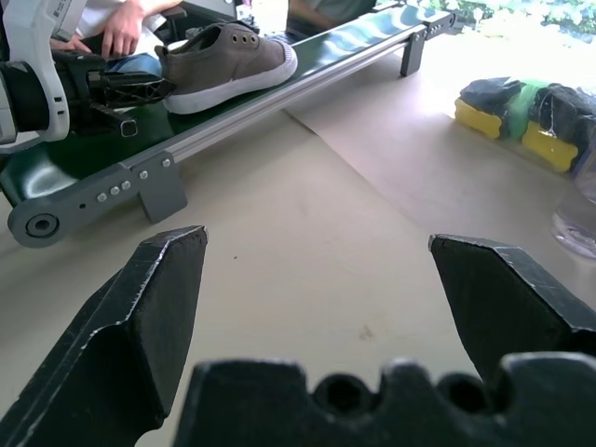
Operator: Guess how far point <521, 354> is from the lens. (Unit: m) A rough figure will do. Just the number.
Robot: 0.07
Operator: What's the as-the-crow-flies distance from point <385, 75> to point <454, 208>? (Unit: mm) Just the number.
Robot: 318
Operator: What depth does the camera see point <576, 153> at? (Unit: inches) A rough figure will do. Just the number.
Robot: 15
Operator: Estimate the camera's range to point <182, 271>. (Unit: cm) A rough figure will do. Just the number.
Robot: 8
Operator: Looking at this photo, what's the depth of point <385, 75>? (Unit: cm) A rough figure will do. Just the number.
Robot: 59
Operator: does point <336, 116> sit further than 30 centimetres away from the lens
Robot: Yep.
